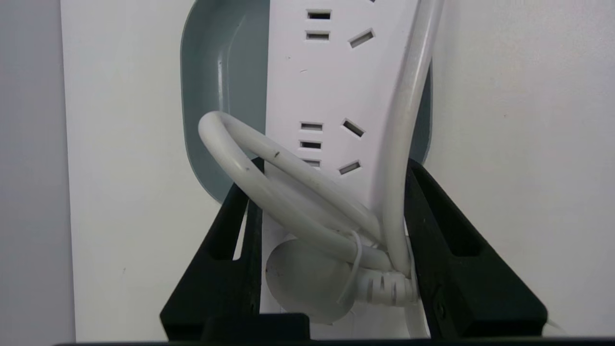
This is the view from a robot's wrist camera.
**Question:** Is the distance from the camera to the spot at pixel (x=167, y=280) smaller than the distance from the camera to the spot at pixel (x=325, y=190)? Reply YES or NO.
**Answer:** NO.

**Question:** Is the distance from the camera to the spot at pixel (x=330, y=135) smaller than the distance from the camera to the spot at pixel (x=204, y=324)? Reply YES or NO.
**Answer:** NO.

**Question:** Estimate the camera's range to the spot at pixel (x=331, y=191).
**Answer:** 11.2 centimeters.

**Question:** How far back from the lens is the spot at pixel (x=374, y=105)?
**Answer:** 11.6 centimeters.

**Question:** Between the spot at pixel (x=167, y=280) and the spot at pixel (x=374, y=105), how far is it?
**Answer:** 20.8 centimeters.

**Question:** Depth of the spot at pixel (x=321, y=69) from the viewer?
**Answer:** 11.8 centimeters.

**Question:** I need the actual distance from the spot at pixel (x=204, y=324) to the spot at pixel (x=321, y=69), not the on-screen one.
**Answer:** 9.3 centimeters.

